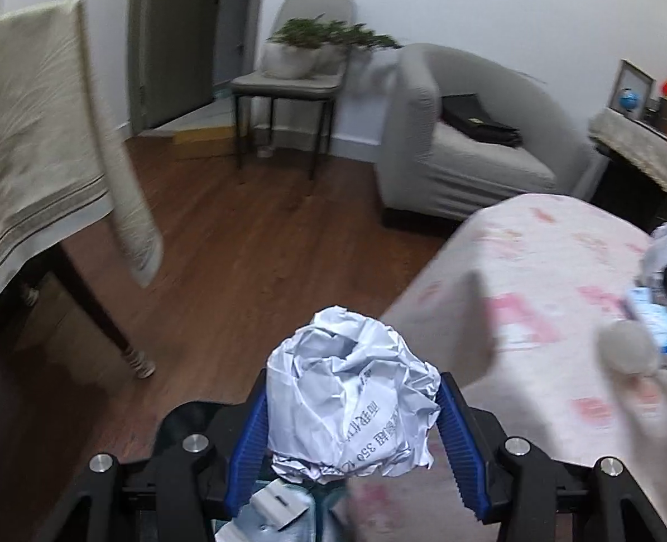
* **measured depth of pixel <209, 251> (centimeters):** 101.3
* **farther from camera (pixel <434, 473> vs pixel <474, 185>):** pixel <474, 185>
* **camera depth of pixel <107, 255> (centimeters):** 94.8
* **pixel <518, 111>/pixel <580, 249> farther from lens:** pixel <518, 111>
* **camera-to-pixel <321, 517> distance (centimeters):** 47.3
